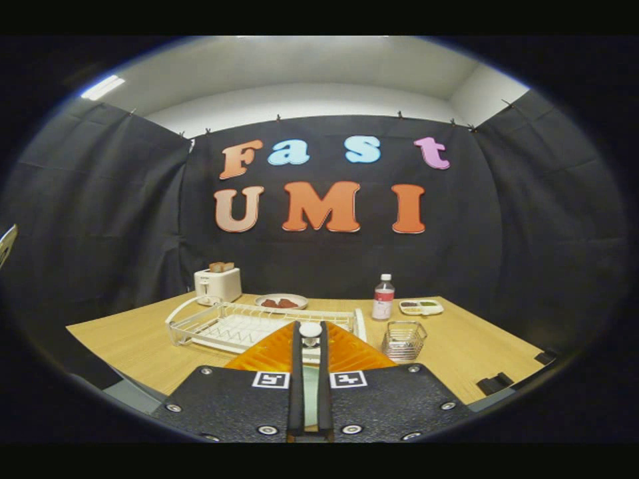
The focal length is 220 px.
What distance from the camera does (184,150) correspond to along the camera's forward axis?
3.637 ft

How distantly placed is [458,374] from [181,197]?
1.50m

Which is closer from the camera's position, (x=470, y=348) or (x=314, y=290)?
(x=470, y=348)

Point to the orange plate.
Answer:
(268, 354)

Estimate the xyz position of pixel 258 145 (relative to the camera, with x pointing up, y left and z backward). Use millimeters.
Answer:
(597, 322, -1060)

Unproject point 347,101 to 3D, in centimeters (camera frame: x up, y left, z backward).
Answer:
(104.0, -20.6, -115.1)

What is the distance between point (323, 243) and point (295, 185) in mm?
344

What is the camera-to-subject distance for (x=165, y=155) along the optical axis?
0.98m

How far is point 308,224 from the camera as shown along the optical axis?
99.1 centimetres

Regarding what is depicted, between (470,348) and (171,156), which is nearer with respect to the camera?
(470,348)

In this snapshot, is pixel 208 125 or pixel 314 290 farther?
pixel 208 125

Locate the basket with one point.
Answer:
[403, 340]

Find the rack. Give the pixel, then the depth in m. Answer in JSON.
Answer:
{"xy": [235, 326], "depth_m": 0.552}

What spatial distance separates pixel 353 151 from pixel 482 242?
822mm

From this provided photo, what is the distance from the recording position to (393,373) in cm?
6.6

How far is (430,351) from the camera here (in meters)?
0.42

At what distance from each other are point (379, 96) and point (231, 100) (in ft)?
3.54

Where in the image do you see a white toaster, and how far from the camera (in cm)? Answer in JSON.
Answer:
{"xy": [217, 284], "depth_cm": 70.3}

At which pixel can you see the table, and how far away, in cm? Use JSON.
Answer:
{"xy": [138, 339], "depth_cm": 38.1}

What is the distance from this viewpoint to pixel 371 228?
3.135 ft

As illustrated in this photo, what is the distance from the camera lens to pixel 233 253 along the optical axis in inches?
40.33

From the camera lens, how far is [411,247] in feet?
3.05

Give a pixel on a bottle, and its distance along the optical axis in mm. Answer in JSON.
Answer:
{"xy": [383, 297], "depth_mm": 618}
